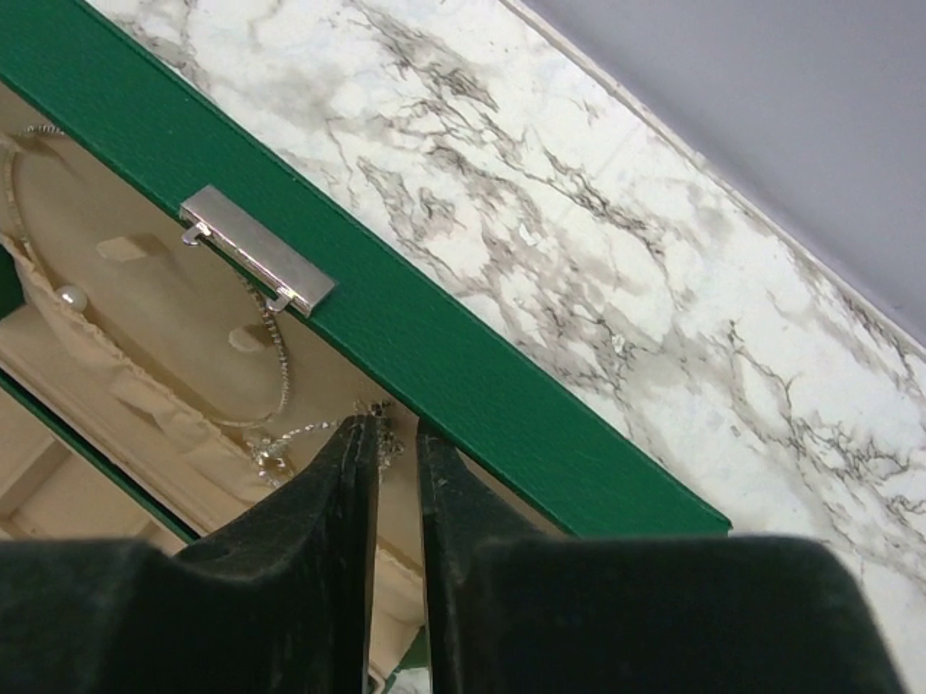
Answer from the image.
### With the box lid seen at (47, 44) as the reference, is the green jewelry box seen at (387, 340) down or up on screen?
down

### Which way must the pearl seen at (71, 295) move to reach the green jewelry box seen at (387, 340), left or right?
right

### In the wrist camera image, does the green jewelry box seen at (387, 340) need to be moved right or left to be at the box lid seen at (47, 44)?
left

### Is the box lid seen at (47, 44) supposed to come closer to the camera or go farther from the camera to get to the pearl seen at (71, 295)?
farther

